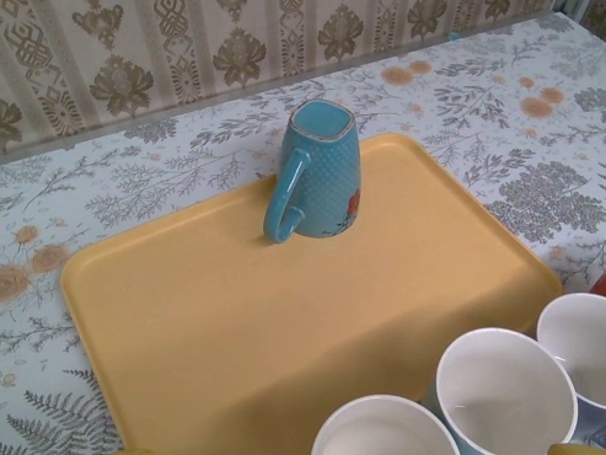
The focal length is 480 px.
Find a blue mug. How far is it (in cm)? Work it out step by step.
Pixel: (312, 170)
Endpoints: (306, 235), (336, 105)
Apparent span = √((336 - 306)² + (235 - 105)²) = 133 px
Physical span ≈ 11.7 cm
Depth = focal length × physical span / apparent span = 480 × 11.7 / 133 = 42.2 cm
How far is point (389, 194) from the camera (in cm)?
49.5
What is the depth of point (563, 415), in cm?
27.6
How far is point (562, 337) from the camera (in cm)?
36.6
